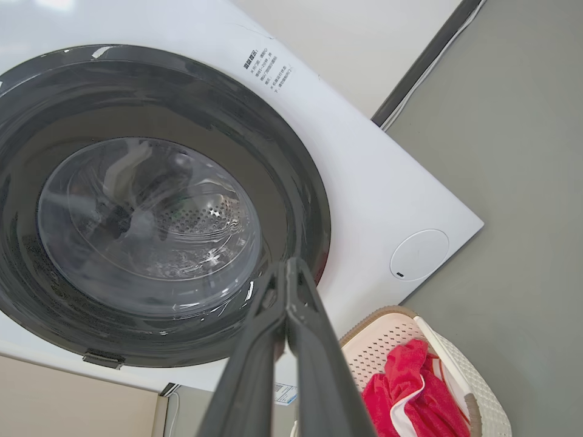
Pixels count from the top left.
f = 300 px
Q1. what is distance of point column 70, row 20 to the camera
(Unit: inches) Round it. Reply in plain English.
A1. The camera sees point column 70, row 20 at a depth of 11 in.

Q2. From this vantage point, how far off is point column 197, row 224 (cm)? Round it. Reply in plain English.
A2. The camera is separated from point column 197, row 224 by 47 cm.

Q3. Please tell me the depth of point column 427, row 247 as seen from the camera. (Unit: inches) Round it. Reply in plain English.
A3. Point column 427, row 247 lies at roughly 20 in from the camera.

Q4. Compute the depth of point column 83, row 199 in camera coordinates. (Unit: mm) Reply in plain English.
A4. Point column 83, row 199 sits 395 mm from the camera.

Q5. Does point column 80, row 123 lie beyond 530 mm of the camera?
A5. No.

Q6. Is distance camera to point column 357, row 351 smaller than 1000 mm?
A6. Yes.

